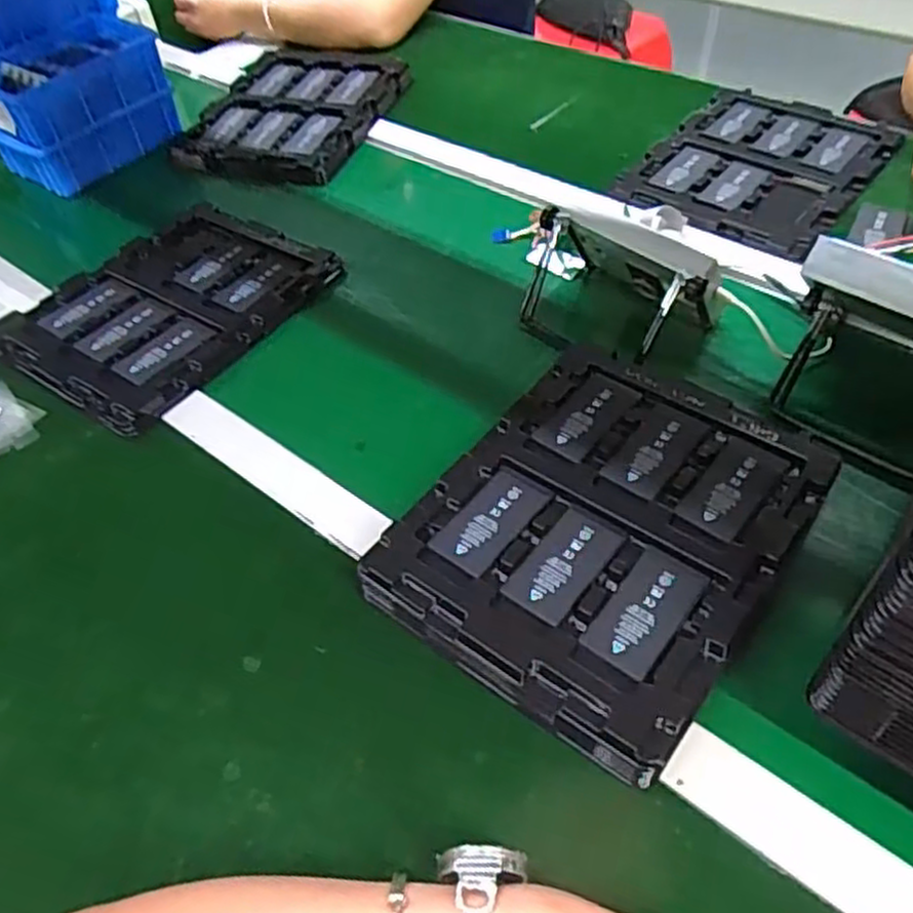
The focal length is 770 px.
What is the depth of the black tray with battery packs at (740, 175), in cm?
84.6
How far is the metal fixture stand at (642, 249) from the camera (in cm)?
66.4
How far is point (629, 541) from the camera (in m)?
0.507
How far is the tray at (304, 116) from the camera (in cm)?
97.8
